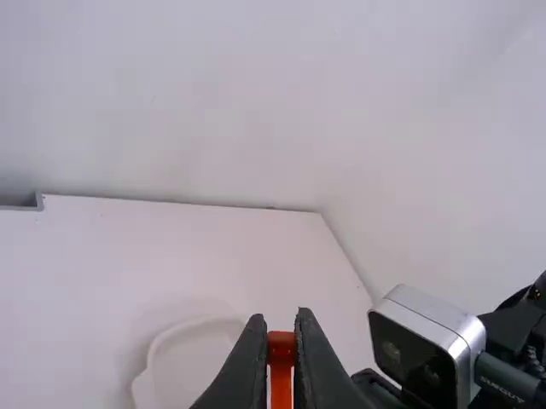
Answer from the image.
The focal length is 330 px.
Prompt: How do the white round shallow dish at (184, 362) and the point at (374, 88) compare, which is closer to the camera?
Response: the white round shallow dish at (184, 362)

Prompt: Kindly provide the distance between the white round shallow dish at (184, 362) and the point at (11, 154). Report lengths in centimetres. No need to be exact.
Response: 36 cm

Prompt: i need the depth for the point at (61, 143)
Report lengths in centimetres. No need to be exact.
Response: 45 cm

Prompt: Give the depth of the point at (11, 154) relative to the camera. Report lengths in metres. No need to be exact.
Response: 0.43 m

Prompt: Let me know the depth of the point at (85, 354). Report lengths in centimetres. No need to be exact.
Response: 39 cm

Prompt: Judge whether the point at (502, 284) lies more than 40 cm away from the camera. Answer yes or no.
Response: yes

